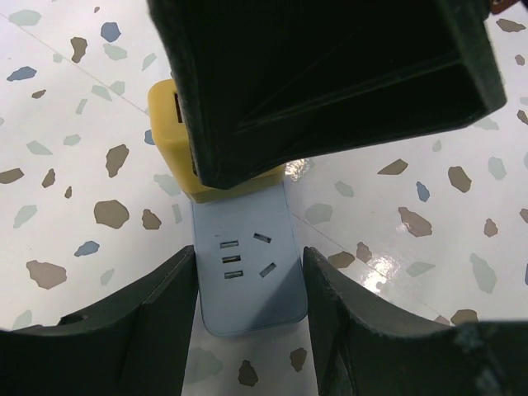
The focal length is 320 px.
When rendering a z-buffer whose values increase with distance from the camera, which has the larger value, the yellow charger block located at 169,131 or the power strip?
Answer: the power strip
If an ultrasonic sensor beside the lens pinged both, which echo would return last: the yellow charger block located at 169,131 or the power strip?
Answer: the power strip
